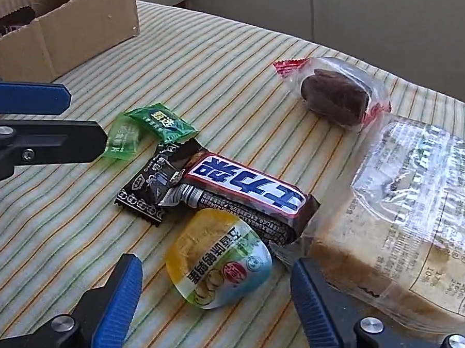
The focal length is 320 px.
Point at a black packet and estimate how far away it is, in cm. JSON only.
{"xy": [155, 180], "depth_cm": 15.7}
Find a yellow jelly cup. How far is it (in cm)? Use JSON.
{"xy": [219, 265], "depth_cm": 12.3}
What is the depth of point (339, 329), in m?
0.073
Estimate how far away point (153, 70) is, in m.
0.236
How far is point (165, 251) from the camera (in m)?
0.146
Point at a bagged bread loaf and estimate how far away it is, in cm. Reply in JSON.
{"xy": [417, 228], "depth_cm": 9.9}
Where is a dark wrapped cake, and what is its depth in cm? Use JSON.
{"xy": [335, 94], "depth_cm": 17.8}
